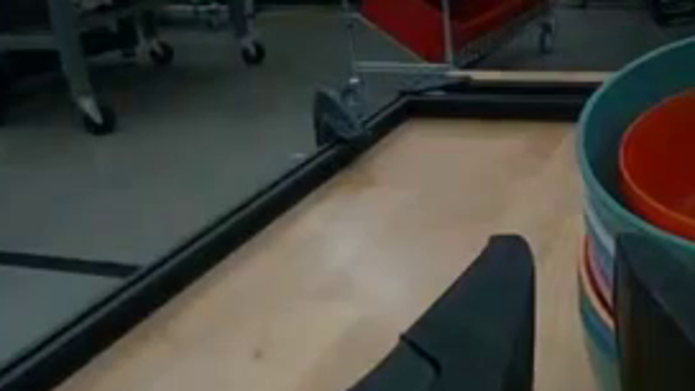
**Question:** Which one is less deep in the scene, the spot at pixel column 438, row 113 or the spot at pixel column 645, row 300?
**Answer:** spot at pixel column 645, row 300

